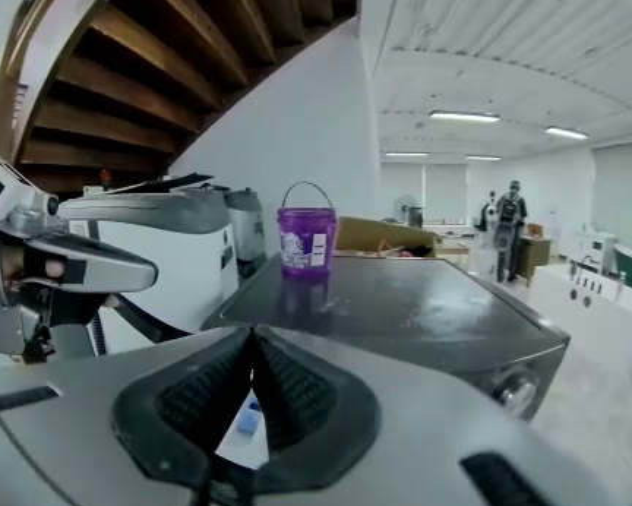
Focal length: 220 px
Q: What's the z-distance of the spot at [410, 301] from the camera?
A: 46.0 cm, roughly.
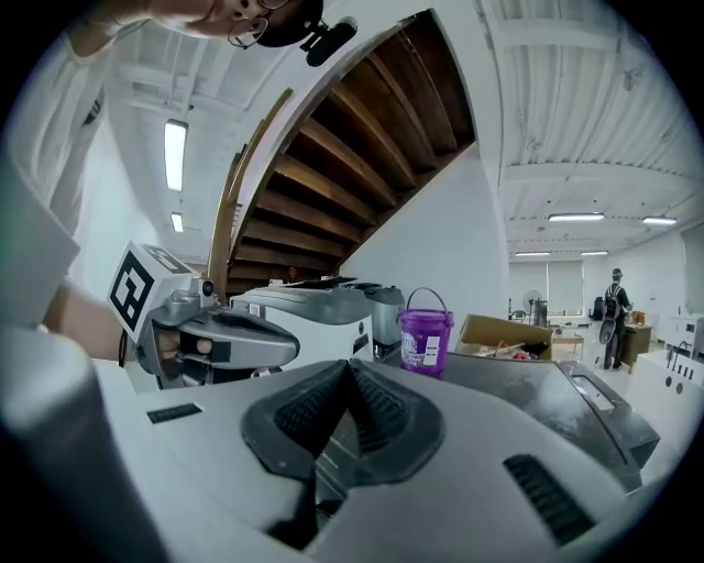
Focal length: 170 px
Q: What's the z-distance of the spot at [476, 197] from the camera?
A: 118.9 cm, roughly.
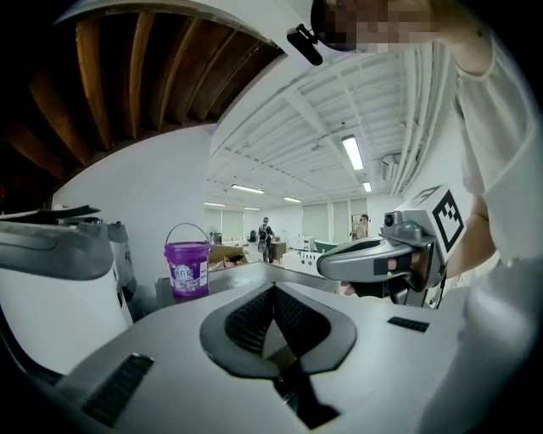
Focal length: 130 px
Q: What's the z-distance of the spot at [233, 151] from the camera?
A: 236.5 cm, roughly.
